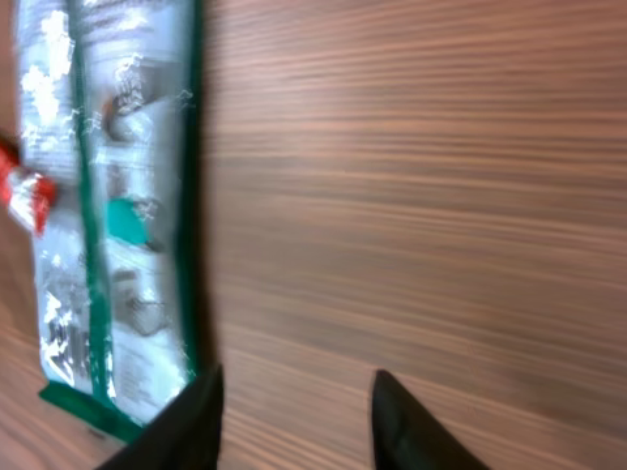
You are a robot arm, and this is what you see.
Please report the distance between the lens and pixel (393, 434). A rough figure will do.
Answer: Approximately 7 cm.
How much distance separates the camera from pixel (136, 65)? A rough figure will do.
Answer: Approximately 18 cm.
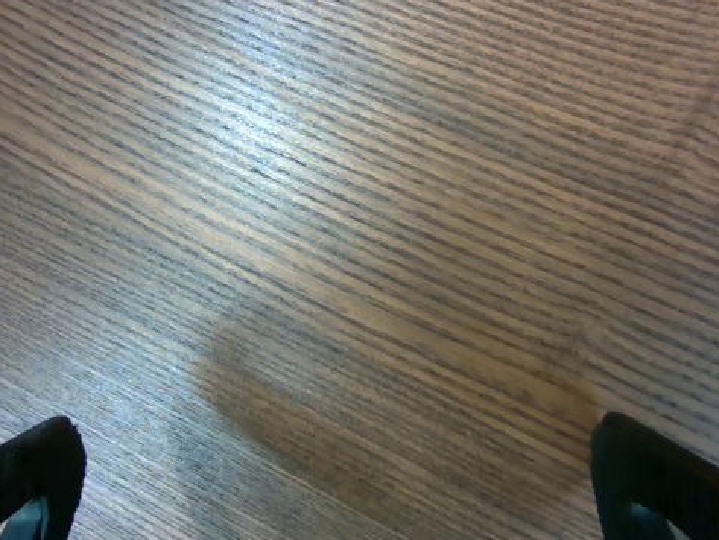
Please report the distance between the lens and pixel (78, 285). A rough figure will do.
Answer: Approximately 12 cm.
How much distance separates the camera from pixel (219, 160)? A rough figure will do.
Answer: Approximately 11 cm.
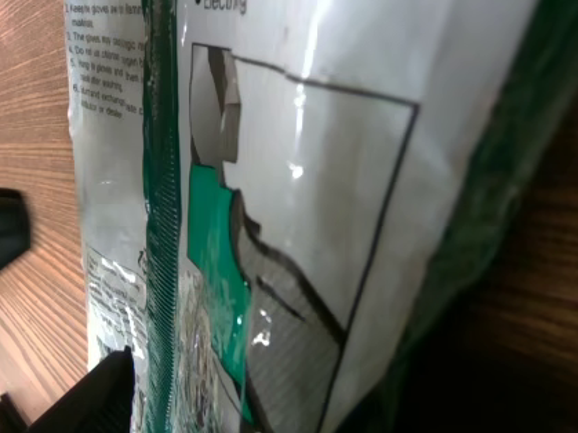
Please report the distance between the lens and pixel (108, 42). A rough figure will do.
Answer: Approximately 12 cm.
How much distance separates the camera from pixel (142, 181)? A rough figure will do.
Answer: Approximately 13 cm.
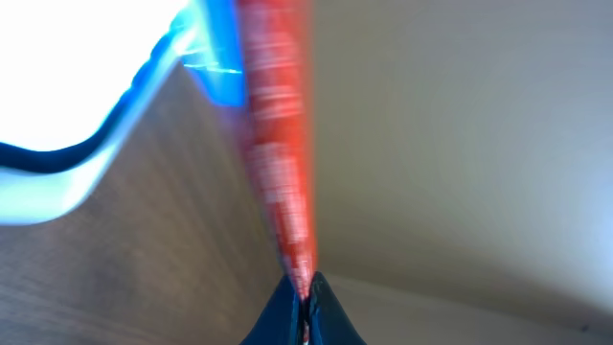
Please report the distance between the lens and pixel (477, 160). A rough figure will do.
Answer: Approximately 31 cm.
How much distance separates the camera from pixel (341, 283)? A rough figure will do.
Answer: Approximately 70 cm.
